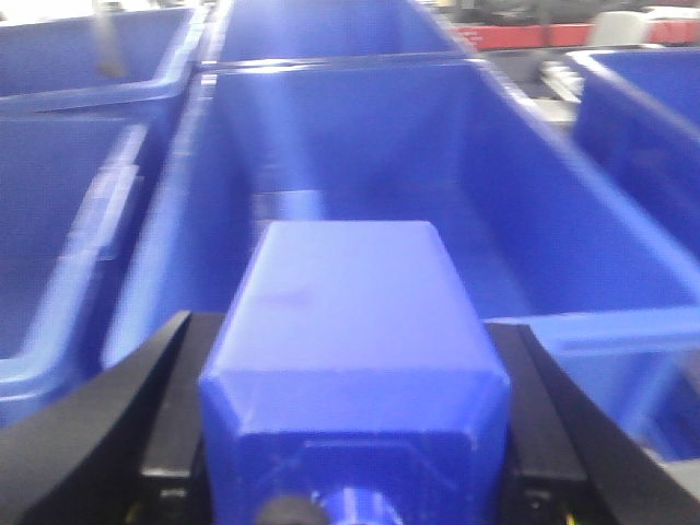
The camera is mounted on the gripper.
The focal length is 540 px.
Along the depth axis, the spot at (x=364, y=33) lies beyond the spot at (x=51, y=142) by 51.9 cm.
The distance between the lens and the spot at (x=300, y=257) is 11.4 cm.
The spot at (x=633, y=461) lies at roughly 7.2 cm from the camera.
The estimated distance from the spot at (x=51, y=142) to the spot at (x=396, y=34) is 66.0 cm.
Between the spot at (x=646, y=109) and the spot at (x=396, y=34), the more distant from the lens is the spot at (x=396, y=34).
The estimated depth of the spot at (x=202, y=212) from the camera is 47.6 cm.
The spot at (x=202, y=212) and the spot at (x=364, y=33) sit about 71.5 cm from each other.
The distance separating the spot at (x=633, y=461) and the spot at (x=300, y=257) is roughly 6.8 cm.
